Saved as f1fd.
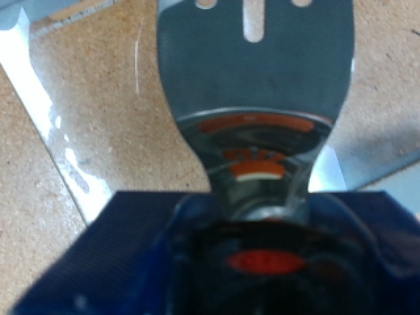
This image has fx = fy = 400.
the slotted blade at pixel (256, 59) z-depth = 9.4cm.
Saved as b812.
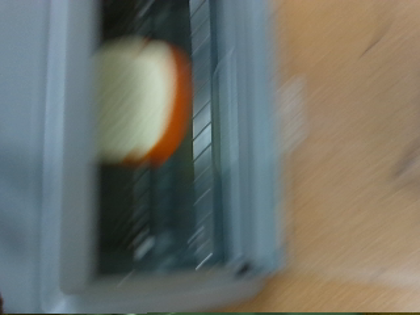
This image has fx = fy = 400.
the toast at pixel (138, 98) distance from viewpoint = 31.8cm.
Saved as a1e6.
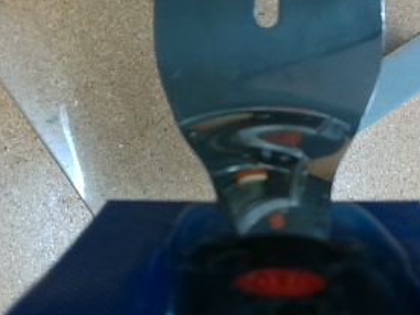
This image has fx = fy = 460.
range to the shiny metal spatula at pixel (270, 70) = 9.3cm.
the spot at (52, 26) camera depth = 26.4cm.
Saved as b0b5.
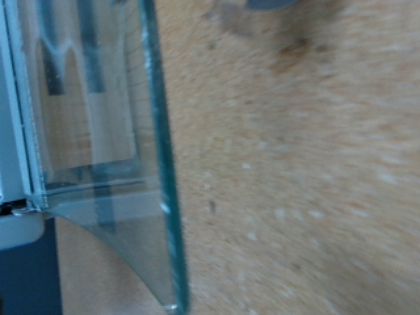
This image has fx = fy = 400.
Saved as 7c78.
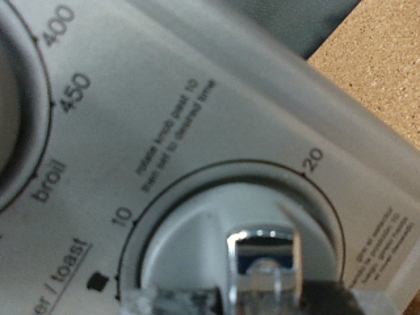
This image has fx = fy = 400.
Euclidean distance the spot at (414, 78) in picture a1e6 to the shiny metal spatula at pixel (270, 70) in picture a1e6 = 16.6cm.
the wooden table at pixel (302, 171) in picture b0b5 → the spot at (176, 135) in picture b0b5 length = 9.7cm.
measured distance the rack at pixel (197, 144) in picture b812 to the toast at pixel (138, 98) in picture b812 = 5.9cm.
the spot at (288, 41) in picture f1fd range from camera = 9.4cm.
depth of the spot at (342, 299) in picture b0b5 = 13.0cm.
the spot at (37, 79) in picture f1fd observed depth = 23.6cm.
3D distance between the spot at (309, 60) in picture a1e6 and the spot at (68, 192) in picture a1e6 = 20.3cm.
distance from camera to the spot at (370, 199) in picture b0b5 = 11.5cm.
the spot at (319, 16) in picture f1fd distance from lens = 9.4cm.
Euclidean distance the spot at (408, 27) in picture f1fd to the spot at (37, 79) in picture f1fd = 22.7cm.
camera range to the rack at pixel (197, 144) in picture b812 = 32.3cm.
